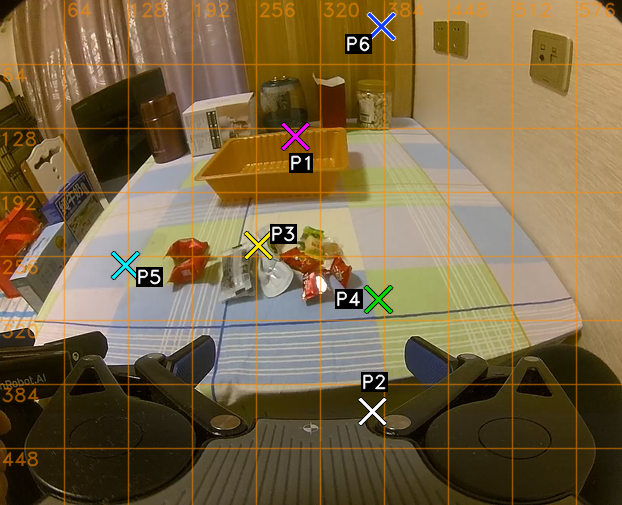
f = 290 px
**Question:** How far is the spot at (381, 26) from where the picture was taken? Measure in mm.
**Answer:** 608 mm

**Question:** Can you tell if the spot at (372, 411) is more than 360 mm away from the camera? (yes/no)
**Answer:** No

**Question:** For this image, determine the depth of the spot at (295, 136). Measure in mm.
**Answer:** 595 mm

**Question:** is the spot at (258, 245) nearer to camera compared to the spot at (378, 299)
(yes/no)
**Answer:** No

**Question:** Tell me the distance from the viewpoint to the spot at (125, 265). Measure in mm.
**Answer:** 419 mm

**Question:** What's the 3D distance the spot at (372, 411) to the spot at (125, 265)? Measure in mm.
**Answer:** 429 mm

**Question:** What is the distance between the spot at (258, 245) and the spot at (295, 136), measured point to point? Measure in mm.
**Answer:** 327 mm

